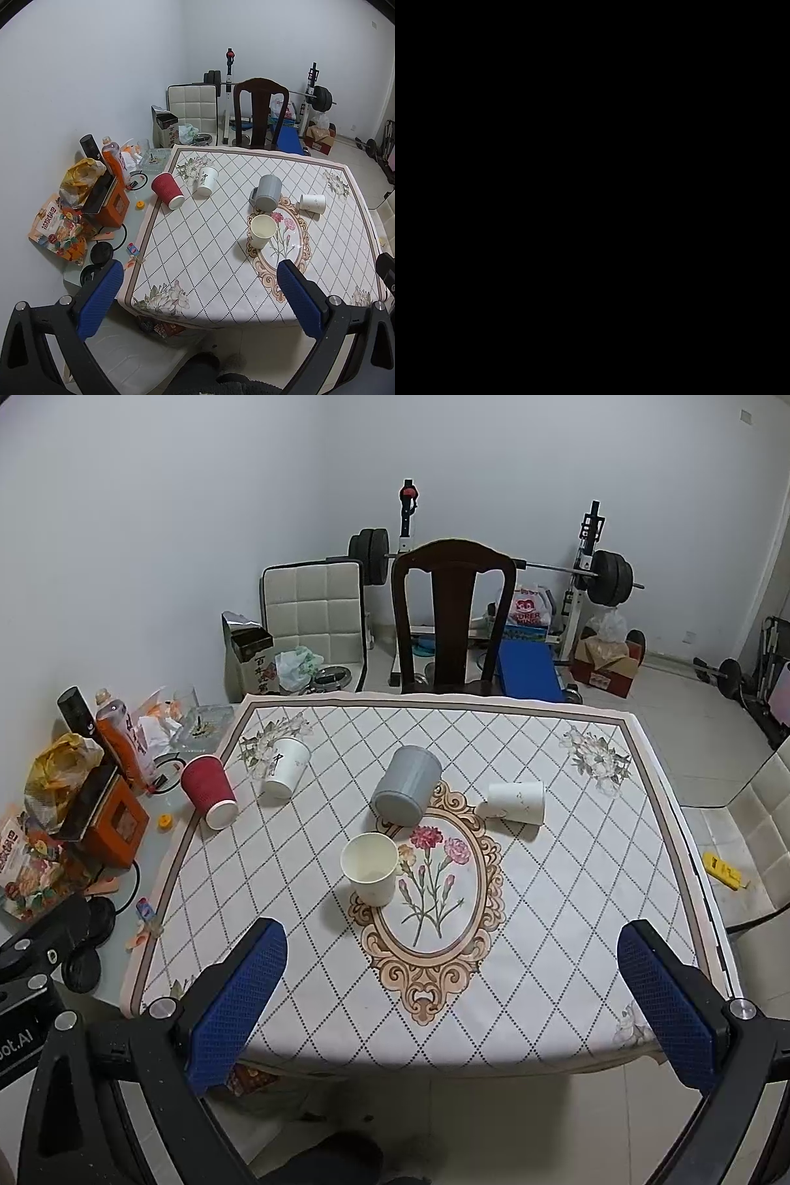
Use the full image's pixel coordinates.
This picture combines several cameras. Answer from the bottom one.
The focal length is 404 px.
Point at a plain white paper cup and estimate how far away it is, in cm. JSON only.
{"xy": [515, 803], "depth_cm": 59.5}
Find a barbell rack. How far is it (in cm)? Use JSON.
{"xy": [585, 567], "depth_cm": 182.9}
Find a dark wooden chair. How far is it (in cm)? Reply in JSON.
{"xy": [452, 620], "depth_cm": 127.8}
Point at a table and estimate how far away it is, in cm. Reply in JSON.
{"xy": [585, 899], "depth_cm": 55.2}
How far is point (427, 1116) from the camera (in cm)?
84.1
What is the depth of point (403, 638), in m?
1.302
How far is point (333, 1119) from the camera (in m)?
0.784
